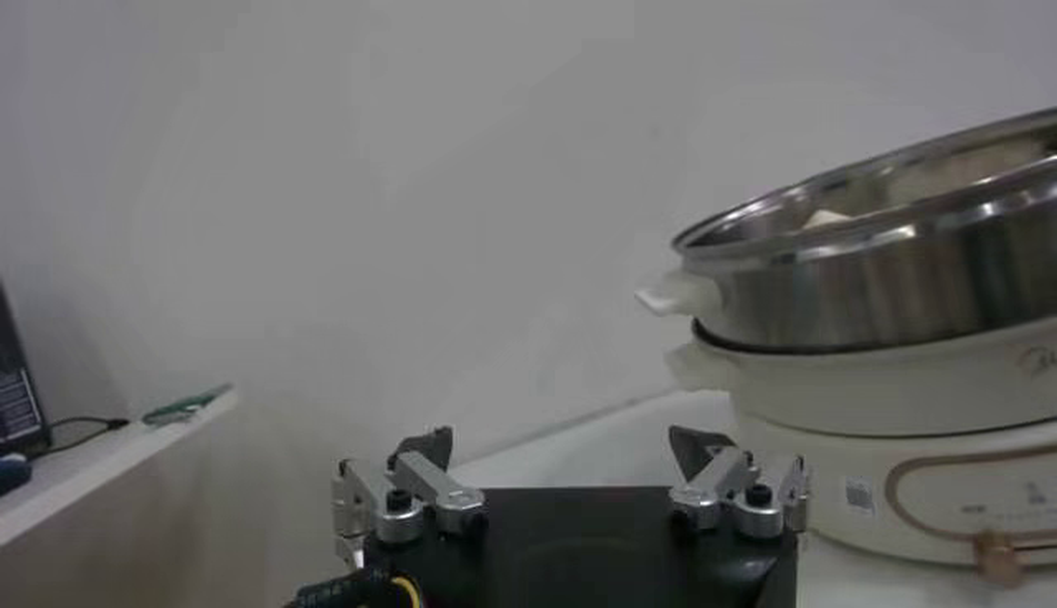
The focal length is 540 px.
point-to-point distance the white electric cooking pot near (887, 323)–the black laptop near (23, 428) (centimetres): 89
